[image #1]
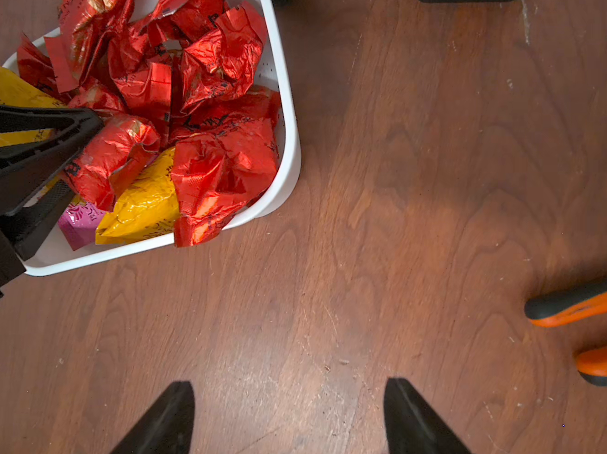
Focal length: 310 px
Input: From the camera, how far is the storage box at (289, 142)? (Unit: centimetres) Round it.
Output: Around 17 cm
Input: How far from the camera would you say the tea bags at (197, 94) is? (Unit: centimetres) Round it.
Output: Around 20 cm
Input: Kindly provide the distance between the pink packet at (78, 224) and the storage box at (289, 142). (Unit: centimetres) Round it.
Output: Around 20 cm
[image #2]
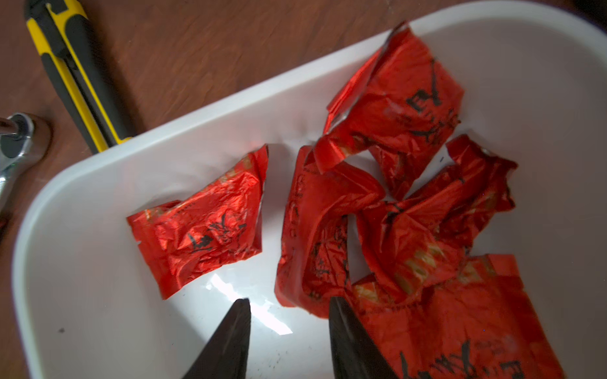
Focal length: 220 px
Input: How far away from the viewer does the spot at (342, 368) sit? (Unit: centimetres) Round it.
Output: Around 8 cm
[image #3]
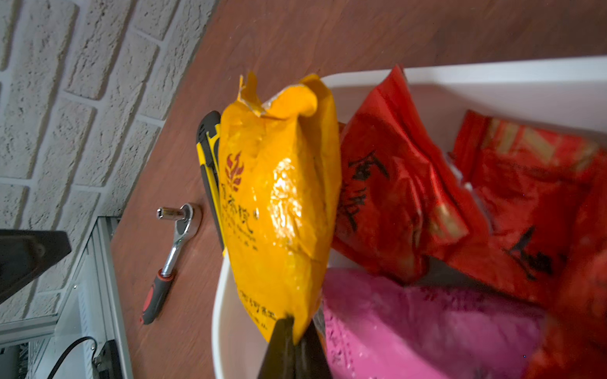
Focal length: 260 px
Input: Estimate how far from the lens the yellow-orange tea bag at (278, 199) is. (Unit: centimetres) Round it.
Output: Around 8 cm
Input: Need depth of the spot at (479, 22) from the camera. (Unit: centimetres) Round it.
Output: Around 14 cm
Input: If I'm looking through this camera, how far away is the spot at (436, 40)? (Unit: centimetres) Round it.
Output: Around 15 cm
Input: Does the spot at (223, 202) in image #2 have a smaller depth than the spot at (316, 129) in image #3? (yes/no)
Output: No
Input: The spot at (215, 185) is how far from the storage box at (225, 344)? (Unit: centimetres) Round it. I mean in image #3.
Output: Around 15 cm
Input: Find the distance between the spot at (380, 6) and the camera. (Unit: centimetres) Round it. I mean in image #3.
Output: Around 17 cm
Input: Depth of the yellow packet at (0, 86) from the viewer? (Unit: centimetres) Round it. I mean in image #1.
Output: Around 20 cm
